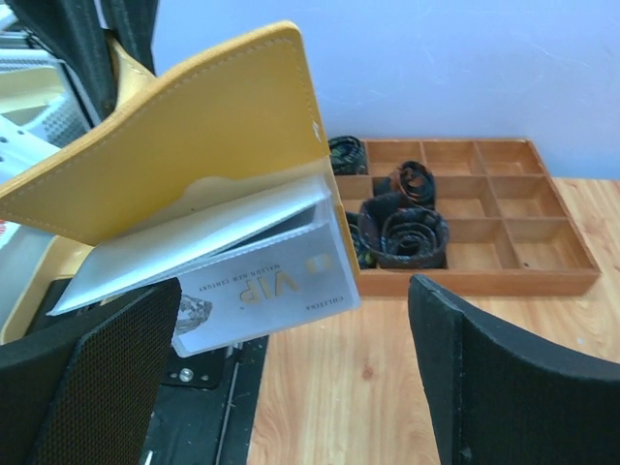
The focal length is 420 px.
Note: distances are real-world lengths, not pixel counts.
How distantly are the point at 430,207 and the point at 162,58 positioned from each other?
17.38 inches

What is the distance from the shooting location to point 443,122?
64.2 cm

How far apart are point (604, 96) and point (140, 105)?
684mm

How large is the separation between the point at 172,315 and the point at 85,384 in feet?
0.174

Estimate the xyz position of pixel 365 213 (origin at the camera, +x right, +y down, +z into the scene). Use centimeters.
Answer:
(6.7, -2.2, 49.7)

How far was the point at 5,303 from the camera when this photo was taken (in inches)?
20.41

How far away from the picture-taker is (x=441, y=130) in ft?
2.145

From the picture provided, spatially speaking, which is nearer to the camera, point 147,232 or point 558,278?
point 147,232

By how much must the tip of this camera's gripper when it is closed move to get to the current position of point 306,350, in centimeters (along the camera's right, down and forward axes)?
(0.2, 11.5, 32.5)

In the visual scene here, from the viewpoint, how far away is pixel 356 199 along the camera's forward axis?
2.022ft

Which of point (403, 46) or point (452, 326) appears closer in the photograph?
point (452, 326)

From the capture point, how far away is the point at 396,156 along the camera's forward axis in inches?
25.99

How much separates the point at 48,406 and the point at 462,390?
0.087 metres

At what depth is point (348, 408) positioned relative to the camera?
0.431 m

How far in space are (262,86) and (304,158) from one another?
0.033 meters

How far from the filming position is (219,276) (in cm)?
13.6

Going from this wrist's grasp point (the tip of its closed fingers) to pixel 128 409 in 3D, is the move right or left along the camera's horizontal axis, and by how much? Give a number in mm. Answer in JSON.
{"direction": "left", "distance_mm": 41}

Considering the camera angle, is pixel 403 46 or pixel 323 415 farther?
pixel 403 46

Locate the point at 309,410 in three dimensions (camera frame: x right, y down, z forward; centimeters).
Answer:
(0.0, 18.3, 43.0)

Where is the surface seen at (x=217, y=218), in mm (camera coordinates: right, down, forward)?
(-30, -5, 137)

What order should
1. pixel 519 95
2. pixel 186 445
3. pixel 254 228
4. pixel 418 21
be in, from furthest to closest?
pixel 519 95 → pixel 418 21 → pixel 186 445 → pixel 254 228

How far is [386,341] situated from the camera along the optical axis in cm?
47.9

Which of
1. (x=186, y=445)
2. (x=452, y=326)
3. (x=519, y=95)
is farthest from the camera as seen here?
(x=519, y=95)

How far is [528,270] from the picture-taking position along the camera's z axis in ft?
1.568

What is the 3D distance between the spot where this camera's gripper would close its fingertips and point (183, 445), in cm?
34.5

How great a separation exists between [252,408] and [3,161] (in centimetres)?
32.1

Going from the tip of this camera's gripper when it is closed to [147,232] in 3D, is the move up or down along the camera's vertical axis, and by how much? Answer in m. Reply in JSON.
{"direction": "up", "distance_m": 0.018}
